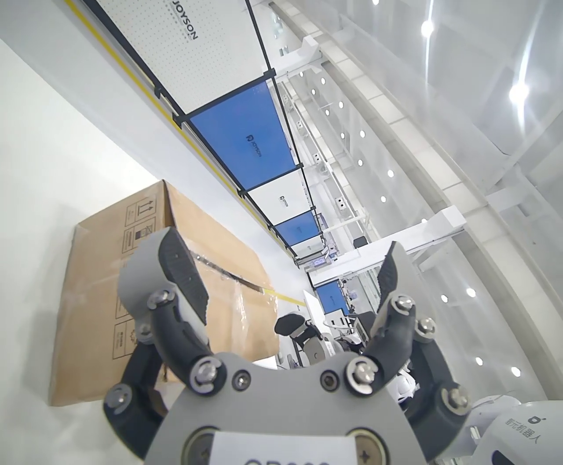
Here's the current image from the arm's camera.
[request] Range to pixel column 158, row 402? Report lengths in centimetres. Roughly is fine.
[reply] That's 7 centimetres.
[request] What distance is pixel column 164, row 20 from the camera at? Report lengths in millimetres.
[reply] Pixel column 164, row 20 sits about 1533 millimetres away.
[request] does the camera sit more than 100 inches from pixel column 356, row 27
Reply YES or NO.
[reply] YES
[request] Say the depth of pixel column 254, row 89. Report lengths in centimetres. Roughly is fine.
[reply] About 220 centimetres from the camera.
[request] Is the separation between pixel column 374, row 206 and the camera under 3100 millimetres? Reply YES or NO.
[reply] NO
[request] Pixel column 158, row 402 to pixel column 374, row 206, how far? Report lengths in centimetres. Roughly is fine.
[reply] It's about 756 centimetres.
